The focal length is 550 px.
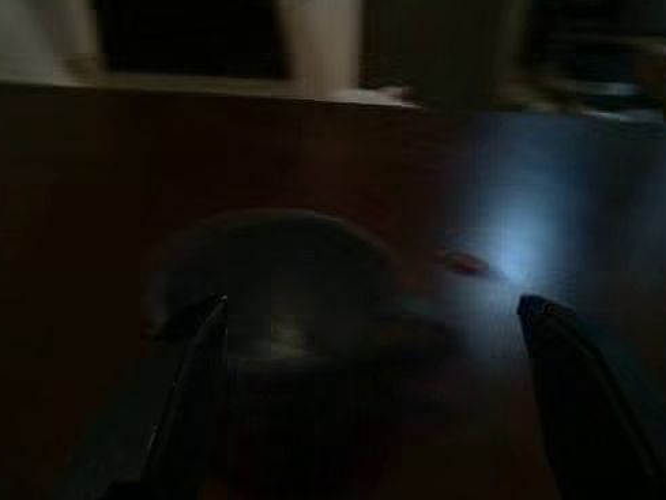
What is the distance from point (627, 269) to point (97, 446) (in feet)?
1.149

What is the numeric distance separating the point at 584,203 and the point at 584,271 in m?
0.093

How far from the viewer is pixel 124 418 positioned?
7.2 centimetres

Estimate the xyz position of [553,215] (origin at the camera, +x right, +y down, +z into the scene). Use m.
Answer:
(0.158, -0.025, 0.400)

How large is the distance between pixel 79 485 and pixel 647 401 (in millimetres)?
74

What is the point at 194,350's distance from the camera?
0.282 ft

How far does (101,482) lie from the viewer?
63mm

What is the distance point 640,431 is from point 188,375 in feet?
0.202

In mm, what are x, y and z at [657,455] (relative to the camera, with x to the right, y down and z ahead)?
(40, 25, 69)

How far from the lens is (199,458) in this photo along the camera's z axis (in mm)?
83

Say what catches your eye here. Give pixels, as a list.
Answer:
- cup [286,319]

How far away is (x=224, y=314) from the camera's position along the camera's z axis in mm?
104

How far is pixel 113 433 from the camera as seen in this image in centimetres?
7.0

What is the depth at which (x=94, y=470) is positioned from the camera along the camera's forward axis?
65 millimetres

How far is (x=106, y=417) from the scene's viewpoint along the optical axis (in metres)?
0.073
